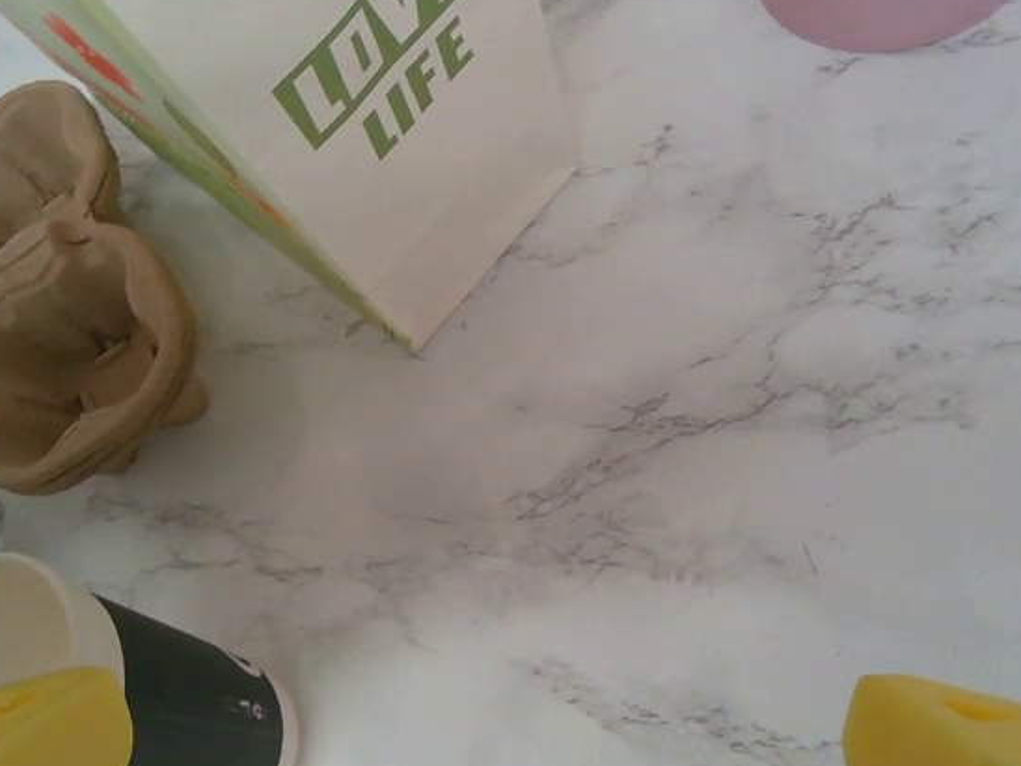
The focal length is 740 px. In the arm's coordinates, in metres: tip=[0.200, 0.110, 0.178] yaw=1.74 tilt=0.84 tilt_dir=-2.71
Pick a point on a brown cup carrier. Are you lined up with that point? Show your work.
Brown cup carrier: at (69, 360)
Going straight down, the gripper lands at: (631, 712)
Offset right in the image ≈ -0.244 m
Offset up in the image ≈ 0.150 m
Image right, in the arm's axes = (cos(yaw), sin(yaw)) = (cos(1.74), sin(1.74)) = (-0.168, 0.986)
Image up, in the arm's axes = (-sin(yaw), cos(yaw)) = (-0.986, -0.168)
Move = offset right × image right + offset up × image up = -0.244 × (-0.168, 0.986) + 0.150 × (-0.986, -0.168) = (-0.107, -0.266) m
Goal = tip + move = (0.200, 0.110) + (-0.107, -0.266) = (0.093, -0.156) m
Length of the move = √((-0.107)² + (-0.266)²) = 0.287 m
Lined up (within 0.02 m)? 0.287 ≥ 0.02, so no
